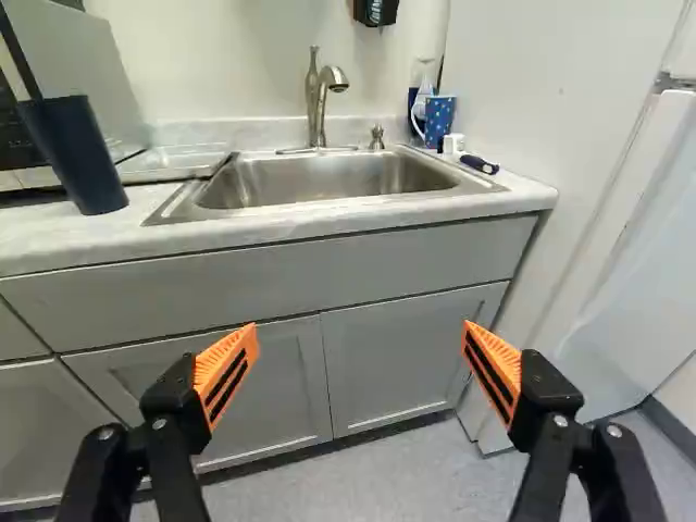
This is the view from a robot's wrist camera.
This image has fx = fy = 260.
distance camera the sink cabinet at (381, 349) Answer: 623 mm
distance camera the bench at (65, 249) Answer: 348 mm
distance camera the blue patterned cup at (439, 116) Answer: 775 mm
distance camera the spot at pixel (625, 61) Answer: 361 mm
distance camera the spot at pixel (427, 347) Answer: 666 mm
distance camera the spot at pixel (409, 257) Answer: 504 mm
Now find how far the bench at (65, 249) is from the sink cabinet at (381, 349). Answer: 576 mm
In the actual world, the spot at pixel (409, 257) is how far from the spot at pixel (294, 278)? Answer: 221 mm
